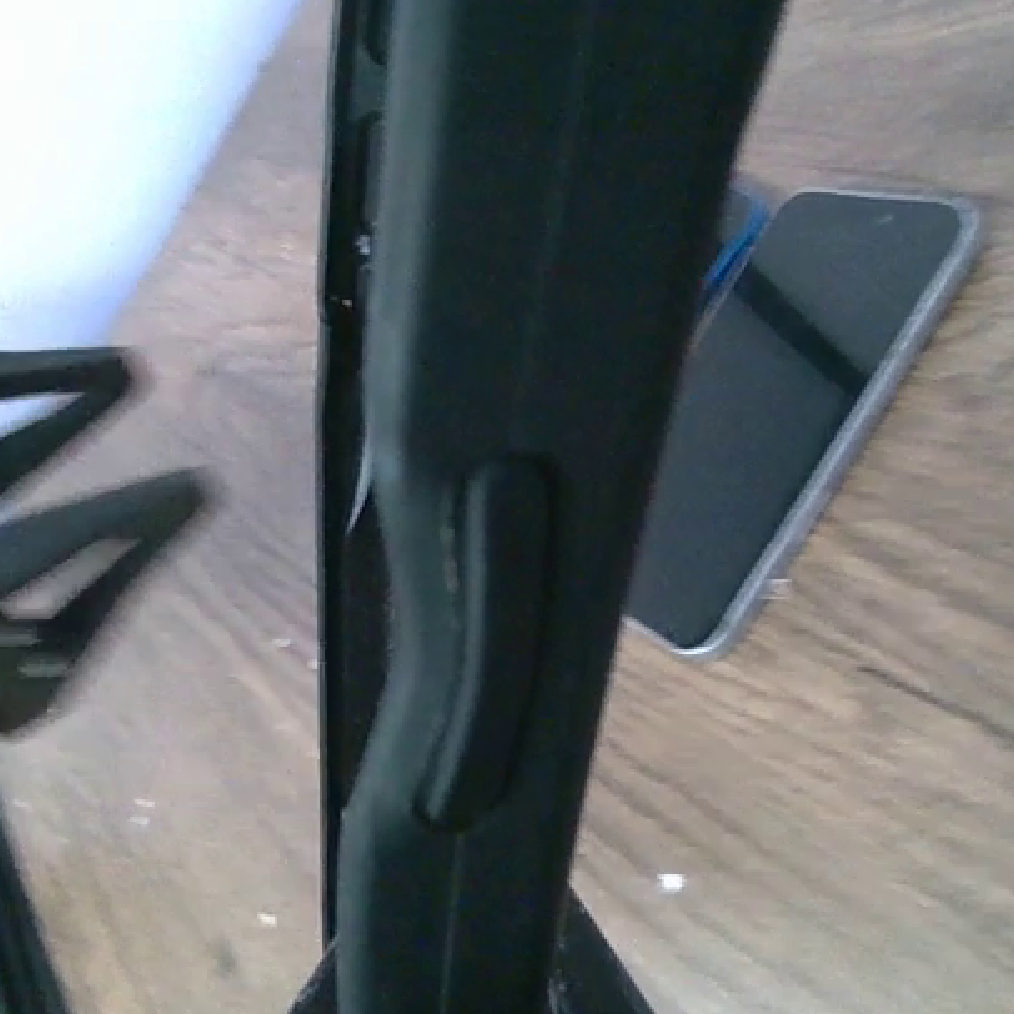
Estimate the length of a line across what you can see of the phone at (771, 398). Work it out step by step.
True size ≈ 14.6 cm
Opposite edges: (636, 621), (896, 195)
Apparent size = sqrt((896 - 636)^2 + (621 - 195)^2) = 499 px
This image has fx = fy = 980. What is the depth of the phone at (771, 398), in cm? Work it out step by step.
Distance from the camera = focal length * true size / apparent size = 980 * 14.6 / 499 = 28.7 cm
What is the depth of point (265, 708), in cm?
42.5
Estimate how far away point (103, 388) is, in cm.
28.0
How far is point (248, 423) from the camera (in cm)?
54.1
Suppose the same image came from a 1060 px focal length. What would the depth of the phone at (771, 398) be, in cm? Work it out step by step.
Distance from the camera = focal length * true size / apparent size = 1060 * 14.6 / 499 = 31.0 cm
